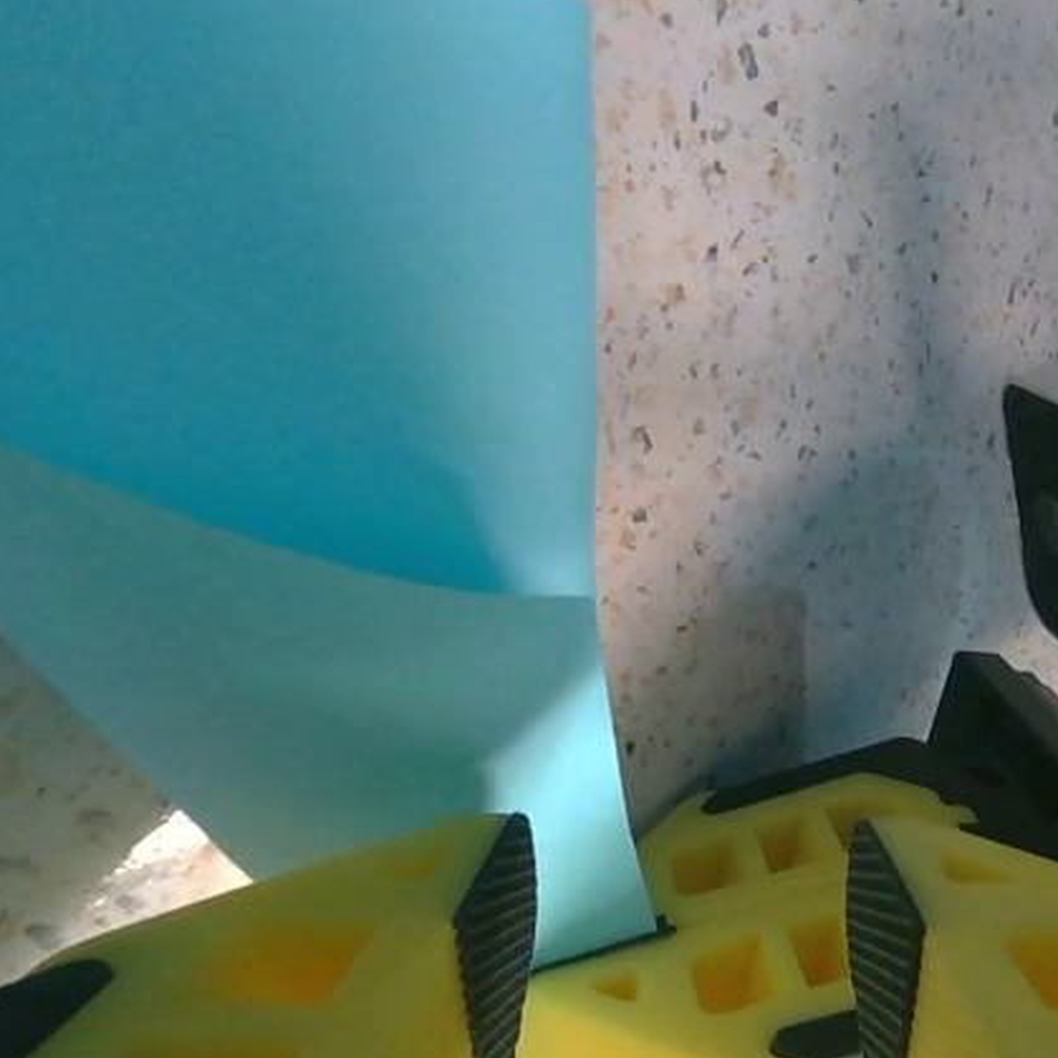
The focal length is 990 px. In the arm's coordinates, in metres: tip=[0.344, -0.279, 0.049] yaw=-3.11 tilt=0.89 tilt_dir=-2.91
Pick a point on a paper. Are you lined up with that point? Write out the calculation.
Paper: at (231, 213)
Where the gripper would land, going straight down: (478, 746)
Gap right in the image ≈ -0.018 m
Gap up in the image ≈ 0.060 m
Image right, in the arm's axes = (cos(yaw), sin(yaw)) = (cos(-3.11), sin(-3.11)) = (-1.000, -0.032)
Image up, in the arm's axes = (-sin(yaw), cos(yaw)) = (0.032, -1.000)
Move = gap right · image right + gap up · image up = -0.018 · (-1.000, -0.032) + 0.060 · (0.032, -1.000) = (0.020, -0.059) m
New position = tip + move = (0.344, -0.279) + (0.020, -0.059) = (0.364, -0.338) m
Distance to move = √(0.020² + (-0.059)²) = 0.062 m
Lined up (within 0.02 m)? 0.062 ≥ 0.02, so no
